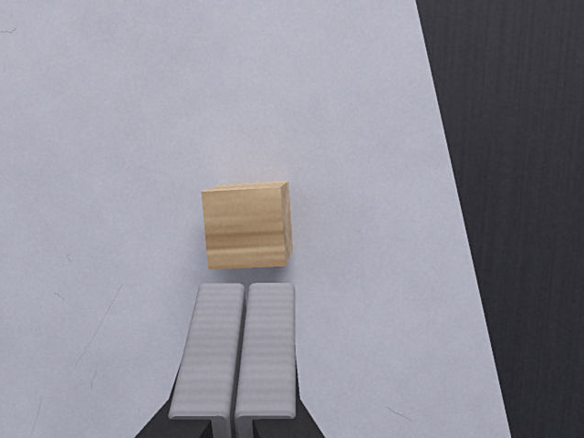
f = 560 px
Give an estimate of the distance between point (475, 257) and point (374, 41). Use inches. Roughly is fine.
3
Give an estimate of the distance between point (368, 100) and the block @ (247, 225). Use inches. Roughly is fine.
2
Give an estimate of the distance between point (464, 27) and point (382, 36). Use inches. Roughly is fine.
1
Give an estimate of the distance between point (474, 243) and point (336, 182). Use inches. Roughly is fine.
2
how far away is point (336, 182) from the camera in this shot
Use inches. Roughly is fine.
7
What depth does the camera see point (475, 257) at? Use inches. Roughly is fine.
7
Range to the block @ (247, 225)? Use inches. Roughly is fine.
6
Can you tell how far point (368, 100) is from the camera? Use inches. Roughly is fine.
6
